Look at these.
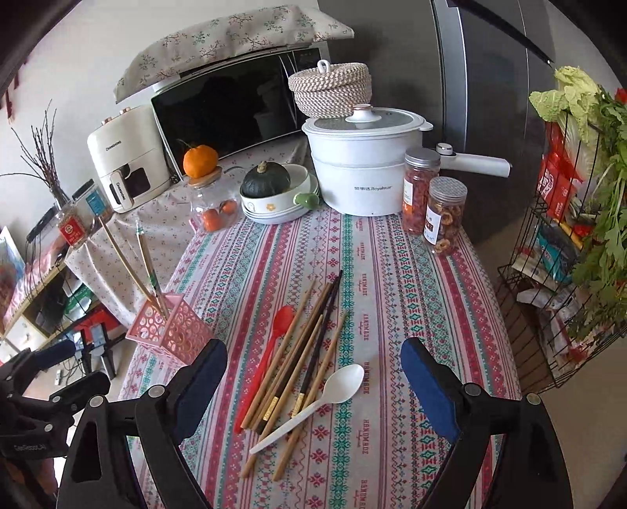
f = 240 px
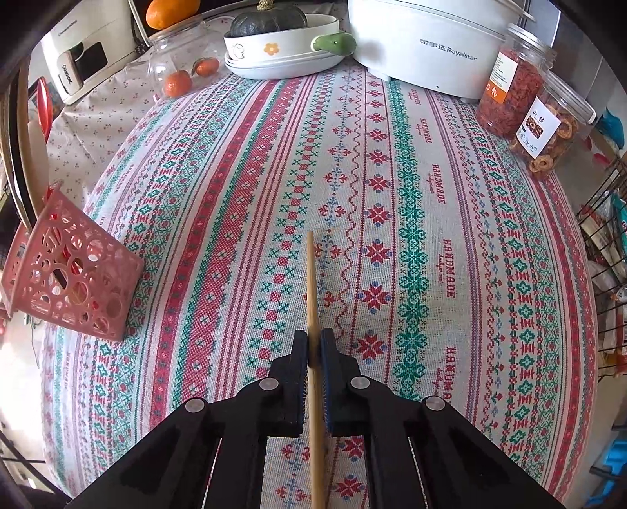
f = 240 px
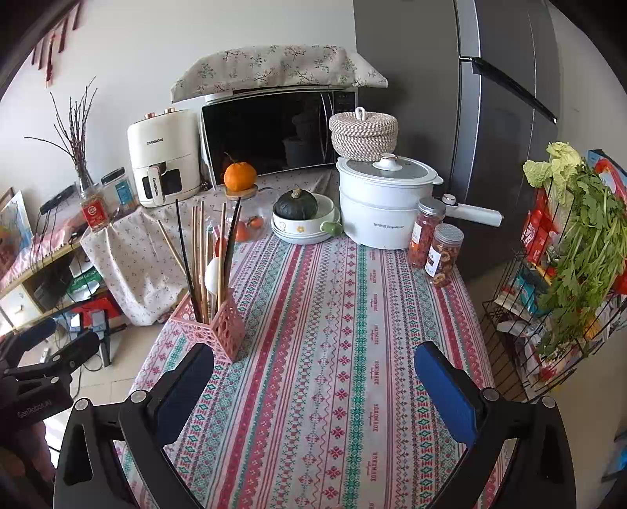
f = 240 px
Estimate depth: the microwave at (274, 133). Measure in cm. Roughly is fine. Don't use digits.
Fifty-eight centimetres
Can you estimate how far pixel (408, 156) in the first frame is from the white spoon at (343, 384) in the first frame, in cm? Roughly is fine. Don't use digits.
Thirty-two centimetres
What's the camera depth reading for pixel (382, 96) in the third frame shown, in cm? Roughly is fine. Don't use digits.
Sixty-seven centimetres
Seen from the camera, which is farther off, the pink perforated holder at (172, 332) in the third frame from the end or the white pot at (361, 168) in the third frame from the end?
The white pot
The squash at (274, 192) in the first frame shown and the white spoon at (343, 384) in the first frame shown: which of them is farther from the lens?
The squash
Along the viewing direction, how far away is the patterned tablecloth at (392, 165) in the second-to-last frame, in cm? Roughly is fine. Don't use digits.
Seventeen centimetres
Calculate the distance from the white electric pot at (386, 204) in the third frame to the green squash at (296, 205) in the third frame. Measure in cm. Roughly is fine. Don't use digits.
Twenty centimetres
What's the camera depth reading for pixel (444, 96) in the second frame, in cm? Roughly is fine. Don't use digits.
Twenty centimetres
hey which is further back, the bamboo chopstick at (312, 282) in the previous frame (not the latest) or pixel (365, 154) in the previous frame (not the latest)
Pixel (365, 154) in the previous frame (not the latest)
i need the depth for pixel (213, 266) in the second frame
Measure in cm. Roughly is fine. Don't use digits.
Fifteen centimetres
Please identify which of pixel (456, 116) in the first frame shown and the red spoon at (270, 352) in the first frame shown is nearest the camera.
The red spoon at (270, 352) in the first frame shown
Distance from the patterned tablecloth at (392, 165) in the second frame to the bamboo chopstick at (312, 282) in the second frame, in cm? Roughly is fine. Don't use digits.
Eleven centimetres
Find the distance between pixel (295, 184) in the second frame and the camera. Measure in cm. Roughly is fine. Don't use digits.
Sixteen centimetres
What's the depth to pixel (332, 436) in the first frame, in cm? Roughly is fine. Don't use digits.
Twenty-two centimetres
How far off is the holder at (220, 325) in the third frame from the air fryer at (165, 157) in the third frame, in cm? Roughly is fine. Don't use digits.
Fifty-six centimetres
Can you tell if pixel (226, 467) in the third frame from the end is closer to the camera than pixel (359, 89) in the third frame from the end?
Yep
